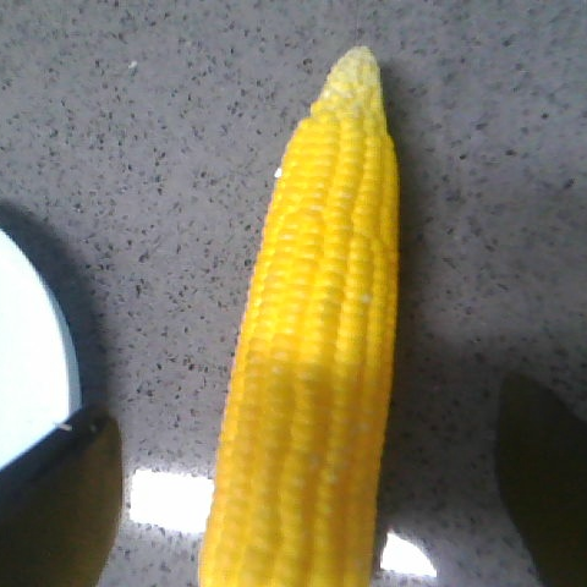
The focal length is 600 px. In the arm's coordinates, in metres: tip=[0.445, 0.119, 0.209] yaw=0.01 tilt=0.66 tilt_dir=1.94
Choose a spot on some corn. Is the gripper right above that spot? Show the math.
Corn: at (292, 516)
Spot straight below the gripper: (364, 440)
Offset right in the picture ~ -0.018 m
Offset up in the picture ~ -0.018 m
Picture right, in the arm's axes = (cos(yaw), sin(yaw)) = (cos(0.01), sin(0.01)) = (1.000, 0.010)
Picture up, in the arm's axes = (-sin(yaw), cos(yaw)) = (-0.010, 1.000)
Move = offset right * picture right + offset up * picture up = -0.018 * (1.000, 0.010) + (-0.018) * (-0.010, 1.000) = (-0.018, -0.018) m
Goal = tip + move = (0.445, 0.119) + (-0.018, -0.018) = (0.427, 0.101) m
Length of the move = sqrt((-0.018)**2 + (-0.018)**2) = 0.025 m
Lined up (within 0.02 m)? 0.025 >= 0.02, so no
